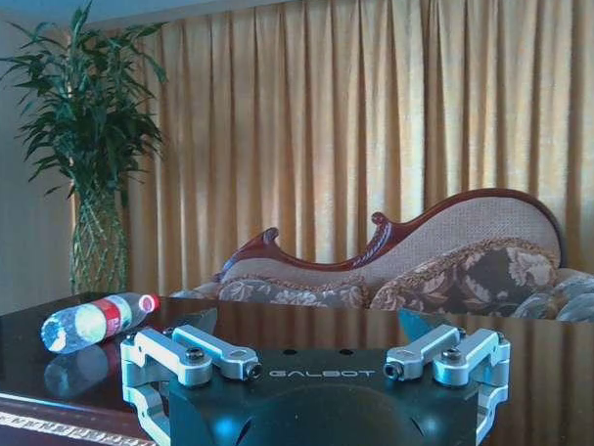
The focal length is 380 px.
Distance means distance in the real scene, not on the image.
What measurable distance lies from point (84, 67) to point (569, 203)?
2.849 meters

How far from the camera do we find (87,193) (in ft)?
7.007

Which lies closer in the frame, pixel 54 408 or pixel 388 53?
pixel 54 408

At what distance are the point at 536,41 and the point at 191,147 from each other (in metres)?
2.256

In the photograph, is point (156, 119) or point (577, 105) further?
point (156, 119)

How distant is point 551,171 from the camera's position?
2207 mm

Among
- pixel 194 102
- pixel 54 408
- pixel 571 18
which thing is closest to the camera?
pixel 54 408

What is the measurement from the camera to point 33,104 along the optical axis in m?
2.658

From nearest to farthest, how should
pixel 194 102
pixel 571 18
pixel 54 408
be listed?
pixel 54 408 → pixel 571 18 → pixel 194 102

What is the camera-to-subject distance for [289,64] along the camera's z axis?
8.346ft

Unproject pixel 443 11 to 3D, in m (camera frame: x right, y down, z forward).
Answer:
(0.879, -1.271, 2.308)

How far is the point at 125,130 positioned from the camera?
6.831 feet

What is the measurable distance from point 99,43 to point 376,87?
1.661 metres

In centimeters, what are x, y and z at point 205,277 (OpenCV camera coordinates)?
(-67.2, 39.7, 278.6)

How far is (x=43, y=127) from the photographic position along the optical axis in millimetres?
2049

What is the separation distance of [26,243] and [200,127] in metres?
1.449

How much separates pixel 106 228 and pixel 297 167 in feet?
4.026

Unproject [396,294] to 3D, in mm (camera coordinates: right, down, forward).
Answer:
(417, 301, 1608)

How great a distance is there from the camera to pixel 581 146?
2.169 meters

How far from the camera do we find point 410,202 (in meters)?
2.348

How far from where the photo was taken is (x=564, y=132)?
7.159 feet

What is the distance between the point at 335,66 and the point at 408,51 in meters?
0.453
